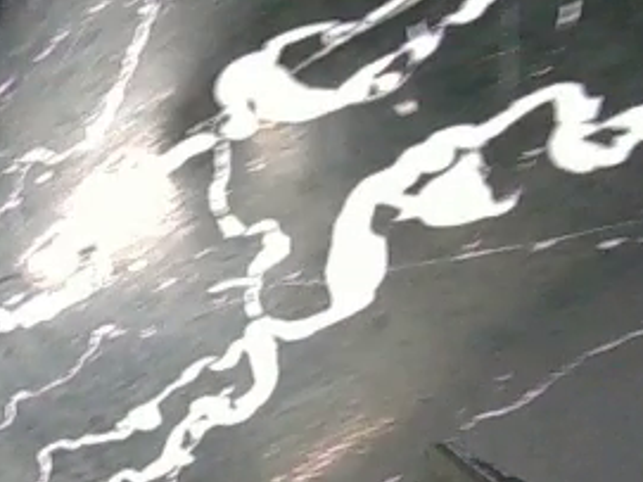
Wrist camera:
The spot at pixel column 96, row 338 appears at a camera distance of 0.239 m.
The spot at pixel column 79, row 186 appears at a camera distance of 0.226 m.
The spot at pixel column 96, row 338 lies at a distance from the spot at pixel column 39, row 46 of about 0.075 m.
